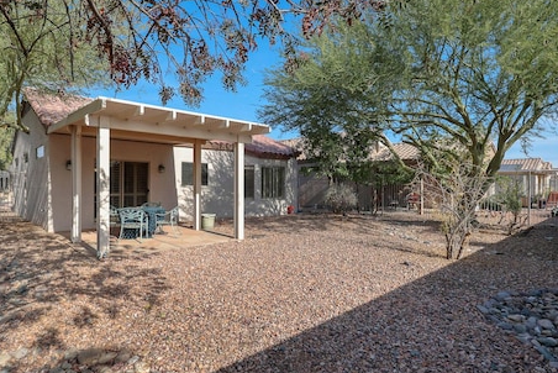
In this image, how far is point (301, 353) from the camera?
3.80m

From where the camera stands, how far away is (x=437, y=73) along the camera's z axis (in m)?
9.91

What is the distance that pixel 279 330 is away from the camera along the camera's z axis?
4295mm

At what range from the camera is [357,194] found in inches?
830

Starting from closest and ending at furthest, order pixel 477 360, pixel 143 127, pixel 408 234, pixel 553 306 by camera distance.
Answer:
1. pixel 477 360
2. pixel 553 306
3. pixel 143 127
4. pixel 408 234

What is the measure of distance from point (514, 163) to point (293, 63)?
32891 mm

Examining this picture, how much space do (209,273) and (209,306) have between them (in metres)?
1.61

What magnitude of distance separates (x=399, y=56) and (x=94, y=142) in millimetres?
9146

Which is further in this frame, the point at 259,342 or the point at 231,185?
the point at 231,185

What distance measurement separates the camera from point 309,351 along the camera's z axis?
3.85 meters

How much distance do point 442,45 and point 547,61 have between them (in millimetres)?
2162

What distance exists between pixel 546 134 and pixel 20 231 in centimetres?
1580

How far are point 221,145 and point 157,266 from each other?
9174 millimetres

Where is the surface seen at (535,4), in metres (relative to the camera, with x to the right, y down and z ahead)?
(5.31, -3.81, 8.40)

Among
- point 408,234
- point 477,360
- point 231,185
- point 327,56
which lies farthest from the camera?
point 231,185

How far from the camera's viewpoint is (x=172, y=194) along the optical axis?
43.5 feet

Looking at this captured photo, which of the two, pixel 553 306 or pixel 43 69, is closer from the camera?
pixel 553 306

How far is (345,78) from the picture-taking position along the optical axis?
10.2 m

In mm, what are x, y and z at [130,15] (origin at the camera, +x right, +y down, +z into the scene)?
(-1682, -1921, 4067)

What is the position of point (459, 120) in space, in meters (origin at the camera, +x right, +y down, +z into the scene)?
(5.67, -2.09, 12.47)

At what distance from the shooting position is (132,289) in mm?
5448

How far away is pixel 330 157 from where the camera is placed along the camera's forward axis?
1299 centimetres

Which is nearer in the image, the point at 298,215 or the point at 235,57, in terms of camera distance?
the point at 235,57
